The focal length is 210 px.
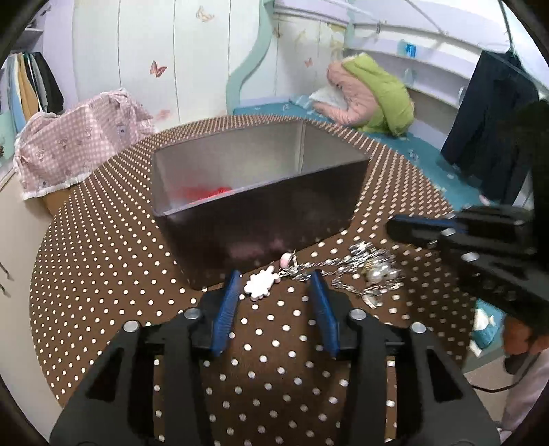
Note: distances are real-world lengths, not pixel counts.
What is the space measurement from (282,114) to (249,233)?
1.447 metres

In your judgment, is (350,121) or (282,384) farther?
(350,121)

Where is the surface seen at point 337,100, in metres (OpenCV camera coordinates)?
(0.438, -0.831, 1.241)

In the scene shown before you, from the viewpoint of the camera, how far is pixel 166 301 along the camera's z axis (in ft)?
0.403

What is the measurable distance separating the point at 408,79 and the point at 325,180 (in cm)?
167.5

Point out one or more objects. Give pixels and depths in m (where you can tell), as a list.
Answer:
- silver chain [357,261]
- dark rectangular metal tin [261,202]: 0.109 m
- pink flower-shaped charm [259,283]: 0.134 m

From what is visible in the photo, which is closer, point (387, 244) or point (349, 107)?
point (387, 244)

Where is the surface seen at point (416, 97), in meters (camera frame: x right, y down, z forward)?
(1.080, -0.939, 1.118)

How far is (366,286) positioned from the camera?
135 millimetres

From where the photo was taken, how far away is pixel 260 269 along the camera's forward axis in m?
0.146

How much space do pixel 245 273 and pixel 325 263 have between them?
0.059 meters

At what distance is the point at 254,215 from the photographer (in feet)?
0.368

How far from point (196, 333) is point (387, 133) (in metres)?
1.532

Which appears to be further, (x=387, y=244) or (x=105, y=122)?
(x=105, y=122)

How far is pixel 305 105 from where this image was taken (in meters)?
1.494

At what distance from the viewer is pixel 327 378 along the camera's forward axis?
90 mm

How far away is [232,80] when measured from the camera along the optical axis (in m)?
1.290

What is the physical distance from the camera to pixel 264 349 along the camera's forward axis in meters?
0.105
